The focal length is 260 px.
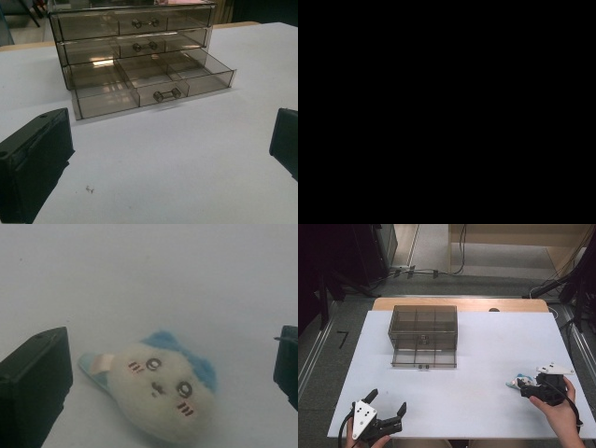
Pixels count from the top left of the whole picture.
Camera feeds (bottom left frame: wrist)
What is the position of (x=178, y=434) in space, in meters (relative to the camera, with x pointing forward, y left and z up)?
(0.130, -0.015, -0.051)

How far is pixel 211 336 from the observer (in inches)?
7.20

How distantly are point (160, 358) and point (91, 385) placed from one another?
0.170ft

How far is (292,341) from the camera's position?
0.281 ft

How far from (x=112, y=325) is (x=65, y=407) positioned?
0.203 ft

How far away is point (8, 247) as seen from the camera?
8.14 inches

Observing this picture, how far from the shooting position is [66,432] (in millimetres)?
150

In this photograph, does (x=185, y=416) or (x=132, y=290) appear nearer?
(x=185, y=416)

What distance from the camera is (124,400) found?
0.14m

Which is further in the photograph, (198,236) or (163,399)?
(198,236)

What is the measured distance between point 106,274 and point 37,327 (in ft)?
0.21

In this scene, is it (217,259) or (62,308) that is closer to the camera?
(62,308)

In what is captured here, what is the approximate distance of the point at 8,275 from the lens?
0.20m

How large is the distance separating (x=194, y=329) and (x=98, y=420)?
0.09m

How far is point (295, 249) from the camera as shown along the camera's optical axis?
0.22 m

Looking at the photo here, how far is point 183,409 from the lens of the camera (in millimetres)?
130

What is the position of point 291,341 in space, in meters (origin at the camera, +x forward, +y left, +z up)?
(0.086, -0.049, -0.002)
